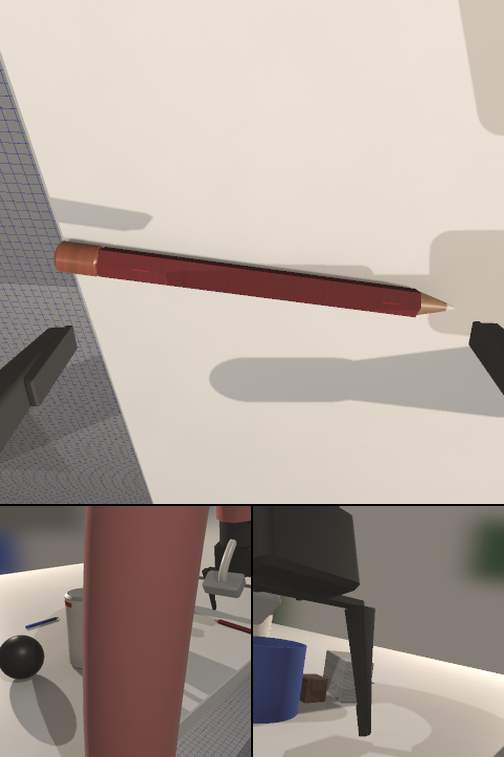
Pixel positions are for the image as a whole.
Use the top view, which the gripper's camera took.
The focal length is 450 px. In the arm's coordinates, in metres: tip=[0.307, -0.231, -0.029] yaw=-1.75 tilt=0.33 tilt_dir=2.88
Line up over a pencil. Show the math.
Pencil: at (243, 279)
Going straight down, the gripper lands at: (274, 229)
Error right in the picture ≈ -0.010 m
Error up in the picture ≈ -0.015 m
Picture right, in the arm's axes = (cos(yaw), sin(yaw)) = (cos(-1.75), sin(-1.75)) = (-0.178, -0.984)
Picture up, in the arm's axes = (-sin(yaw), cos(yaw)) = (0.984, -0.178)
Move = error right · picture right + error up · picture up = -0.010 · (-0.178, -0.984) + (-0.015) · (0.984, -0.178) = (-0.013, 0.013) m
New position = tip + move = (0.307, -0.231) + (-0.013, 0.013) = (0.294, -0.218) m
Length of the move = √((-0.013)² + 0.013²) = 0.018 m
Lined up before the move (within 0.02 m)? 0.018 < 0.02, so yes
